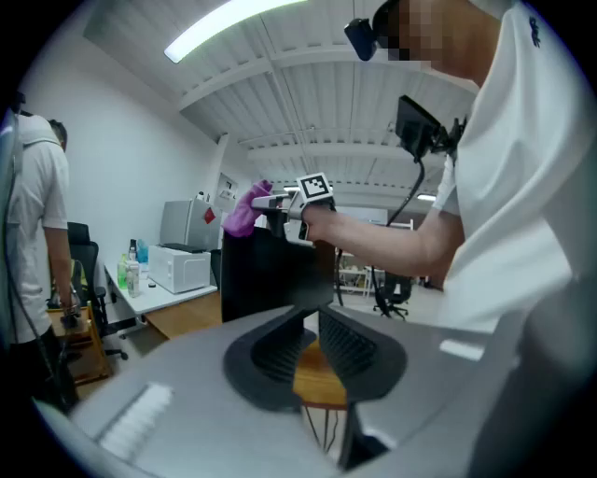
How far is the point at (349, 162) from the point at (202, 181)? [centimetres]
257.4 cm

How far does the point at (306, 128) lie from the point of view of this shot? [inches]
68.2 in

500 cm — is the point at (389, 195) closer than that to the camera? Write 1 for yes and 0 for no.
1

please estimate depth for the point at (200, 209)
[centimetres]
124.1 cm

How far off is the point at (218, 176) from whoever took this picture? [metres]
1.787 m

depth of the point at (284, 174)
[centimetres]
319.9 cm

